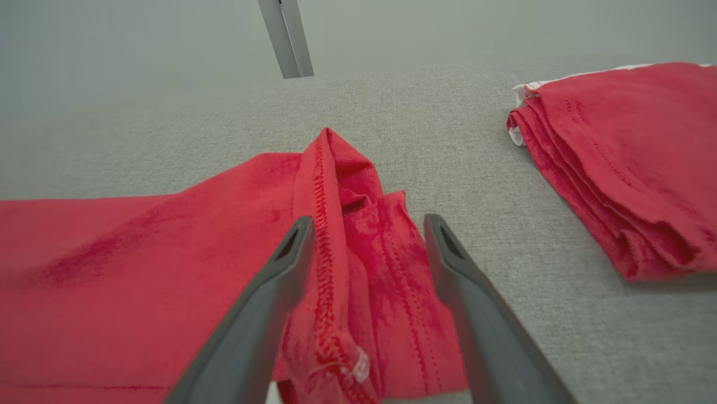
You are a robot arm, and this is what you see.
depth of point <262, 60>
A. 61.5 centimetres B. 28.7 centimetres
A.

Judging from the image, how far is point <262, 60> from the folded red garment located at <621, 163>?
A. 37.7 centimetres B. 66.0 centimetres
B.

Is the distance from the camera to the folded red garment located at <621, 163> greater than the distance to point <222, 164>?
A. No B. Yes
A.

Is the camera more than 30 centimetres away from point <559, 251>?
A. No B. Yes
A.

